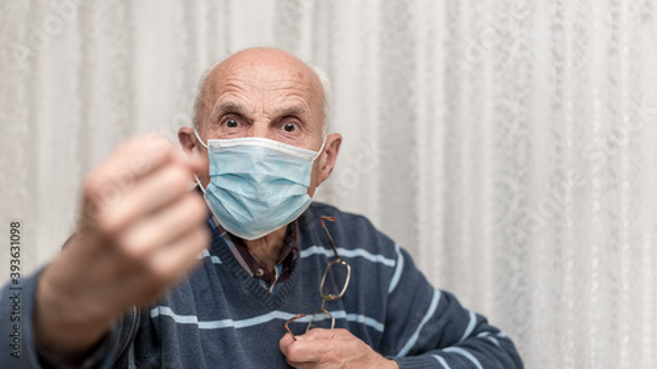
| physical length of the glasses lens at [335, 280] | 5 cm |
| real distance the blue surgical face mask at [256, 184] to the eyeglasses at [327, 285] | 20 cm |
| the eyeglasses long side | 16 cm |
